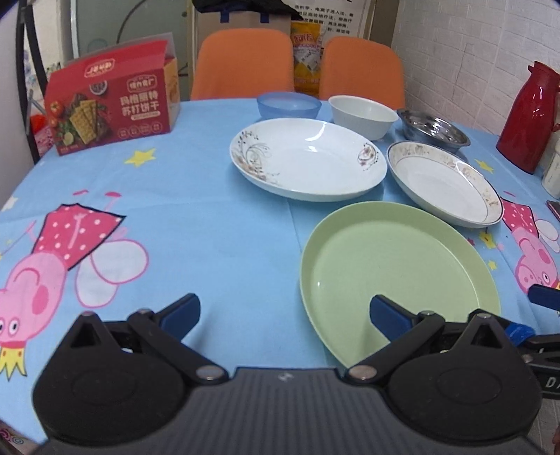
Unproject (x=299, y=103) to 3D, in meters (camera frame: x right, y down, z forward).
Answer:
(0.020, -0.226, 0.416)

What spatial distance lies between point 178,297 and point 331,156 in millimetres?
261

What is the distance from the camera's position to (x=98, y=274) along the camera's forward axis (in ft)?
0.596

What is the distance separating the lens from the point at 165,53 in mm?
290

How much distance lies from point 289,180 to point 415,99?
3.733ft

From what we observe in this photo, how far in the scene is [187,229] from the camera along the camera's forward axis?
22.9 centimetres

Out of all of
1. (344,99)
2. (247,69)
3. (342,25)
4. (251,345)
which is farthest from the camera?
(342,25)

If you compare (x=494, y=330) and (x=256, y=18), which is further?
(x=256, y=18)

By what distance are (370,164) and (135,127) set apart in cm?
36.1

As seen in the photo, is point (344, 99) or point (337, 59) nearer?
point (344, 99)

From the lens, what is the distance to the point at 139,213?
23.8cm

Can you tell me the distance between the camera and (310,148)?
1.135ft

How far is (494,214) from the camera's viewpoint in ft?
0.840

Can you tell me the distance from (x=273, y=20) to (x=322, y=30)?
1.095 ft

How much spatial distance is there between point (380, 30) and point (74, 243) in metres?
1.634

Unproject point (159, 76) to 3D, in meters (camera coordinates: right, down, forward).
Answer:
(-0.190, -0.231, 0.299)

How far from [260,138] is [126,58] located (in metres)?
0.262

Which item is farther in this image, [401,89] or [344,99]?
[401,89]

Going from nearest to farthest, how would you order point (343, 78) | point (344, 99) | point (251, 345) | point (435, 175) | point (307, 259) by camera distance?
point (251, 345)
point (307, 259)
point (435, 175)
point (344, 99)
point (343, 78)

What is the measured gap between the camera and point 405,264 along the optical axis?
0.718ft

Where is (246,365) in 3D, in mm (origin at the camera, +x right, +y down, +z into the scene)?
(-27, 84, 149)

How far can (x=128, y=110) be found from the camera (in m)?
0.319

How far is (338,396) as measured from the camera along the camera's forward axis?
51mm
